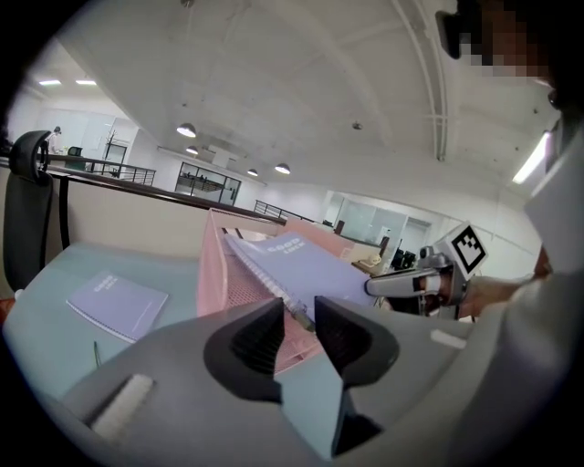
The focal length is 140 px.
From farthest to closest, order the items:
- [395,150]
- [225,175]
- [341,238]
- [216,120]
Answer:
[225,175]
[216,120]
[395,150]
[341,238]

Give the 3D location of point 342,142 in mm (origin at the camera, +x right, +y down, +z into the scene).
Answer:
(1482, -2666, 3574)

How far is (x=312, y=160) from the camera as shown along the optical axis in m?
4.725

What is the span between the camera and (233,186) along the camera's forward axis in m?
5.762

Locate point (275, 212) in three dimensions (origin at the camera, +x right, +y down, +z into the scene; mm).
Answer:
(-775, -772, 5743)

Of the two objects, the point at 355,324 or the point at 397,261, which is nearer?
the point at 355,324

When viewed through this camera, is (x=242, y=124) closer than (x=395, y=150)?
No

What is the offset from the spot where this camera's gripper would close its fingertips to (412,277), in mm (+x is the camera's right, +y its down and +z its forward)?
(149, 8, 31)

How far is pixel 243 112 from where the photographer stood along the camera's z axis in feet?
10.250

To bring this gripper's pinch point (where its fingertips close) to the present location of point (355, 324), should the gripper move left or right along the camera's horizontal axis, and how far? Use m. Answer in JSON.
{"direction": "right", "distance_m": 0.027}

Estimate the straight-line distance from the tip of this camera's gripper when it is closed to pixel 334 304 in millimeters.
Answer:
28

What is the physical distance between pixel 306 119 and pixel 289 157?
95.57 inches

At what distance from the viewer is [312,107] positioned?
2.546 m

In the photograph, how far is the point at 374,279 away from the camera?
17.5cm

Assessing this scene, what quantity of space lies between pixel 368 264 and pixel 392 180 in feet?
8.369

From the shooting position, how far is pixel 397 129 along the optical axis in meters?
2.199

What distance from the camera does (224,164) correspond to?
209.61 inches

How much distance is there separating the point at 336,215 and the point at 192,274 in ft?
17.683

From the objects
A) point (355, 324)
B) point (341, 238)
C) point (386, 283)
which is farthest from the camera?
point (341, 238)

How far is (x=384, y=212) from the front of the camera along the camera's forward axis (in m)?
4.508

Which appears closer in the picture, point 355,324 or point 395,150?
point 355,324

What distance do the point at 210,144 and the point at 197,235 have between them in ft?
20.793

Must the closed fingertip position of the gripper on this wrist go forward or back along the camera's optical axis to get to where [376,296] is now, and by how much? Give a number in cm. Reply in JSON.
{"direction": "forward", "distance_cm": 5.9}

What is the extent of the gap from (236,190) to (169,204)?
6037 millimetres

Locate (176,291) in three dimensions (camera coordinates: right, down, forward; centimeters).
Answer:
(-36.9, 19.1, 33.4)

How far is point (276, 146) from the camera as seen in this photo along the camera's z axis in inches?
188.04

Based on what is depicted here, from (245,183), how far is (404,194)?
5.975 metres
